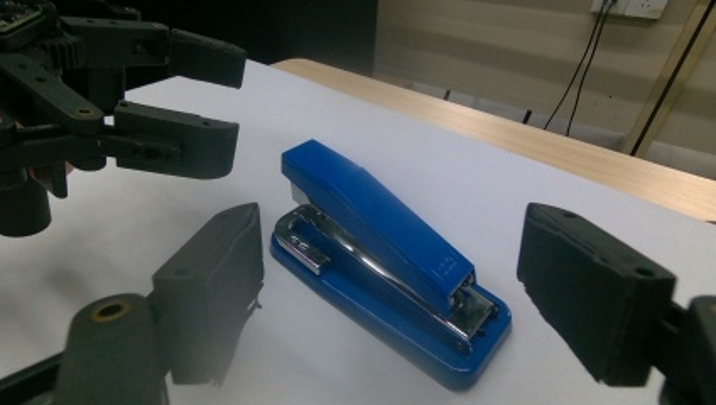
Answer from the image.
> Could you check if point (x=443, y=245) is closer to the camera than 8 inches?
Yes
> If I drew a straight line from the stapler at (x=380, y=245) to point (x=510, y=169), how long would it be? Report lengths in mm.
Best guess: 164 millimetres.
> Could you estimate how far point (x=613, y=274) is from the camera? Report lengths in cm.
Looks like 6.2 centimetres.
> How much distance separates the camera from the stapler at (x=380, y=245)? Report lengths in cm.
Roughly 16.5 centimetres.
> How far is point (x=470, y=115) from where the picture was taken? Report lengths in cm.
The depth is 40.4 centimetres.
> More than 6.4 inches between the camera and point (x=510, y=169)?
Yes
